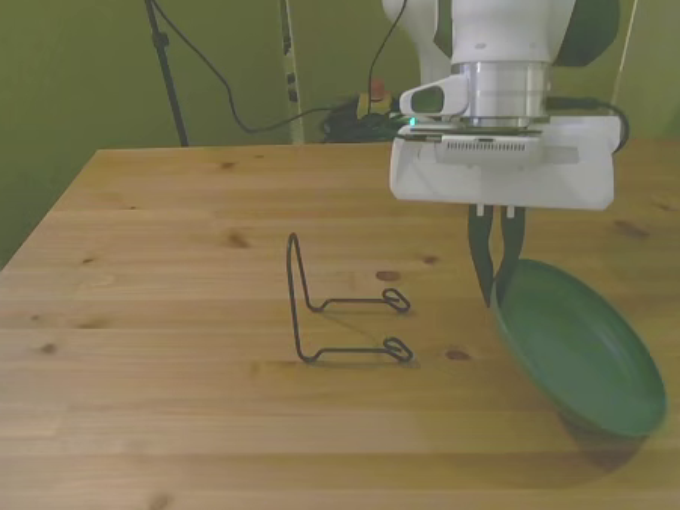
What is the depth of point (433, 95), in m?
0.513
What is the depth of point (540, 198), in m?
0.508
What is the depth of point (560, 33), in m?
0.556
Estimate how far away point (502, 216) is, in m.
0.529
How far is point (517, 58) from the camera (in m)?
0.478
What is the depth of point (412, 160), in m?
0.544
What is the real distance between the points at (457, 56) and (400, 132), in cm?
8.4
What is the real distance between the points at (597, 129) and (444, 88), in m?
0.132
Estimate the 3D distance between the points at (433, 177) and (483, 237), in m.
0.072
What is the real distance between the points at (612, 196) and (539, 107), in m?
0.096
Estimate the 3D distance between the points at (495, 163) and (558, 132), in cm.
5.9
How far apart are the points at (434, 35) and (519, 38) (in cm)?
10.5
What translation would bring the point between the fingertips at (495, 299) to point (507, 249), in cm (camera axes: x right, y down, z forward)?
0.6, -4.9, -2.2
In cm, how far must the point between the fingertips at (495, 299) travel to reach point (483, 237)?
6.4
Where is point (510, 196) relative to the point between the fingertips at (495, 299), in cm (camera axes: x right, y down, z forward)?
0.5, -9.8, -3.7
